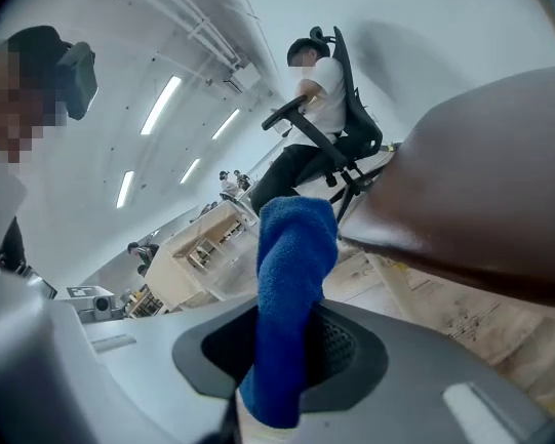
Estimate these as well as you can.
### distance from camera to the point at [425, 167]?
Around 12.1 centimetres.

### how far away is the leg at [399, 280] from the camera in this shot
Depth: 16.0 centimetres.

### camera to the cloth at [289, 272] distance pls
8.8 centimetres from the camera.

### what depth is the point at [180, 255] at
The camera is 116.2 centimetres from the point at [180, 255].

